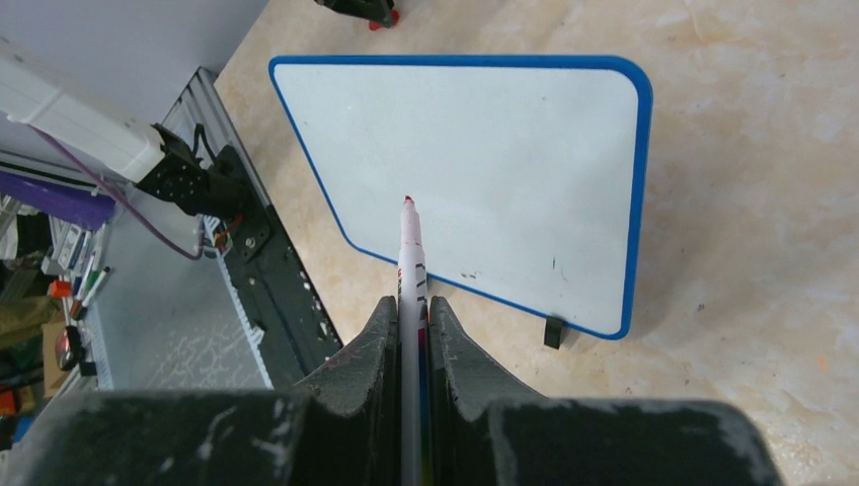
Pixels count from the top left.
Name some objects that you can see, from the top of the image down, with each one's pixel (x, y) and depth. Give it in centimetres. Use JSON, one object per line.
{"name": "whiteboard with blue frame", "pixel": [525, 175], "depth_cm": 27.4}
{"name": "purple object", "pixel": [80, 208], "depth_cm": 82.3}
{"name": "red object", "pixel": [58, 289], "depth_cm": 90.9}
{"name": "black clip", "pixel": [554, 326], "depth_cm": 34.8}
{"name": "cardboard box", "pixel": [54, 377], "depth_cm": 202.3}

